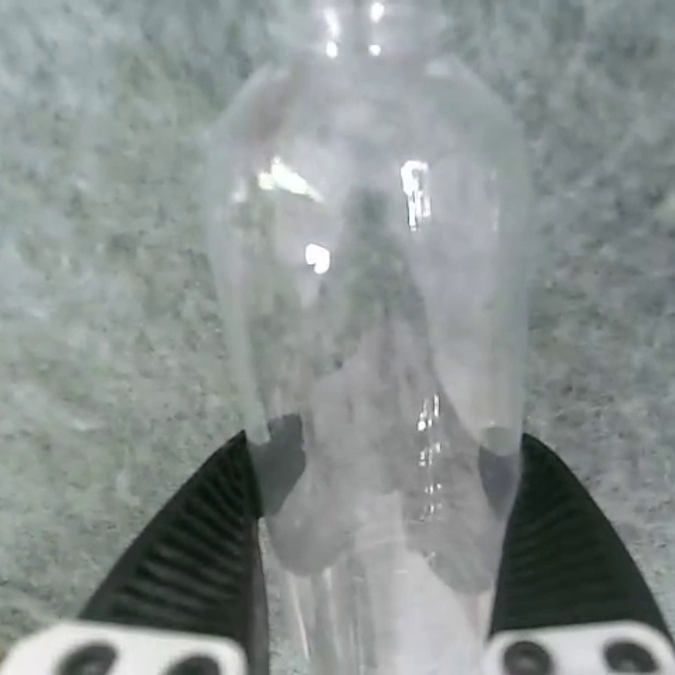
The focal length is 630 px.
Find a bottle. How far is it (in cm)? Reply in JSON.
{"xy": [367, 190], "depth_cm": 10.5}
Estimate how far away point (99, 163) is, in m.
0.115
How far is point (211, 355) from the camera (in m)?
0.130
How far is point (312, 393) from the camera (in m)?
0.122
